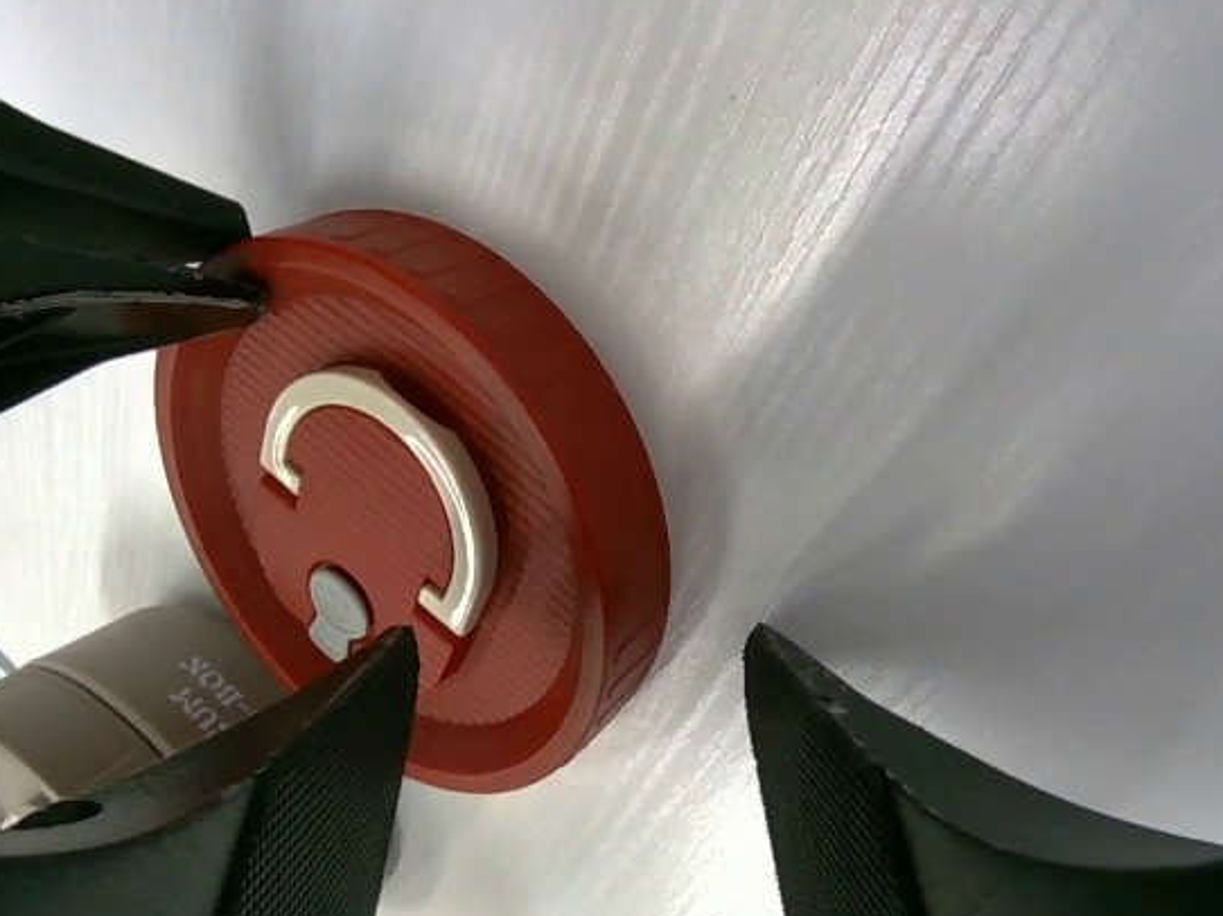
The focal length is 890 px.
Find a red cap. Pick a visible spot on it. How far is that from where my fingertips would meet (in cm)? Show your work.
Where the fingertips would meet: pixel (578, 642), depth ~ 14.9 cm
Red cap: pixel (411, 447), depth ~ 15.1 cm
Ahead = object depth - fingertip depth = 15.1 - 14.9 = 0.2 cm
Right of the fingertips ~ -2.8 cm
Down from the fingertips ~ -3.3 cm
Total distance = sqrt(ahead**2 + right**2 + down**2) = sqrt(0.2**2 + (-2.8)**2 + (-3.3)**2) = 4.3 cm
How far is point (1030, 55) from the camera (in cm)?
9.6
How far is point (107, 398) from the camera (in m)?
0.233
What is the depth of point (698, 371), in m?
0.135
